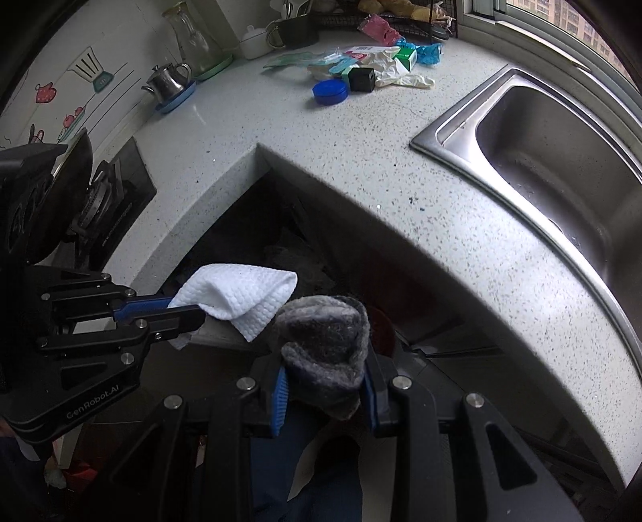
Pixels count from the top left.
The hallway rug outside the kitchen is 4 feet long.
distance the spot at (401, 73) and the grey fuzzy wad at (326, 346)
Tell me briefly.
About 13.7 inches.
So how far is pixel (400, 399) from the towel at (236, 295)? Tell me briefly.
I get 4.3 inches.
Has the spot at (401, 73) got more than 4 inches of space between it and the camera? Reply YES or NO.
YES
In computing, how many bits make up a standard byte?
Eight bits
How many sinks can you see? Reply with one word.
One
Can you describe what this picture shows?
Black grippers hold a white cloth and a grey fuzzy cloth in front of a curved, speckled kitchen counter with a metal sink, a stove and assorted clutter.
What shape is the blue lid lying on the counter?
Round, like a short disc
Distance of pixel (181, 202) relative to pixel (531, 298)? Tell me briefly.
15.0 inches or so.
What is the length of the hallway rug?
The hallway rug is 4 feet long.
